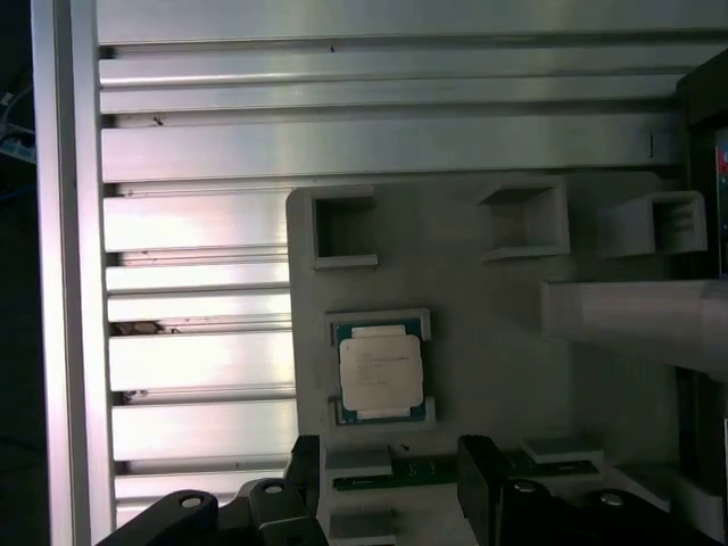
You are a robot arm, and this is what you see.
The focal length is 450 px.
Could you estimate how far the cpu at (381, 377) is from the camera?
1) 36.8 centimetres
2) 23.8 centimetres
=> 2) 23.8 centimetres
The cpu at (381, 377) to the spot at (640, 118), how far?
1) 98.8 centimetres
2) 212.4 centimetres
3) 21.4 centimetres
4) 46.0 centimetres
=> 3) 21.4 centimetres
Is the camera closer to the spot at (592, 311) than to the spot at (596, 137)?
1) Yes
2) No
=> 1) Yes
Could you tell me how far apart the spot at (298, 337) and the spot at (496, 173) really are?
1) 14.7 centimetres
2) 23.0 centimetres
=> 1) 14.7 centimetres
